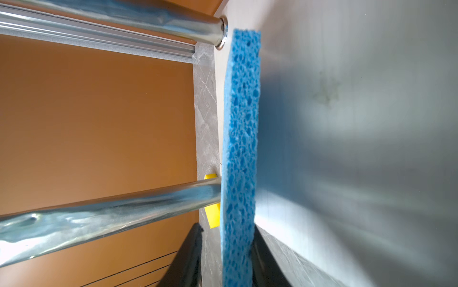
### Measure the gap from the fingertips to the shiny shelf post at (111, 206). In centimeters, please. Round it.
9 cm

